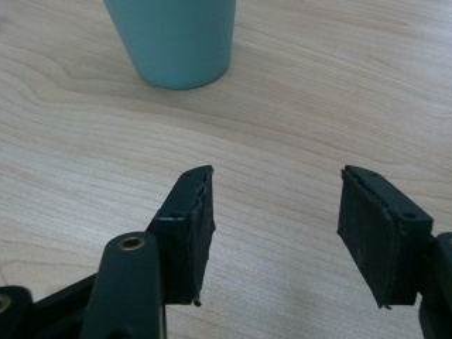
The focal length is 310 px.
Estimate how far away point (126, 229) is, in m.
0.150
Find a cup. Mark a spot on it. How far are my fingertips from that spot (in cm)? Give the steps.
Where the fingertips would meet: pixel (275, 187), depth: about 11.2 cm
Cup: pixel (175, 31), depth: about 16.7 cm
Forward = object depth - fingertip depth = 16.7 - 11.2 = 5.5 cm
Right of the fingertips: about -5.0 cm
Down from the fingertips: about -8.2 cm
Distance = sqrt(forward^2 + right^2 + down^2) = sqrt(5.5^2 + (-5.0)^2 + (-8.2)^2) = 11.1 cm
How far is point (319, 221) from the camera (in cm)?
15.6
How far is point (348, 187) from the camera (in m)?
0.097
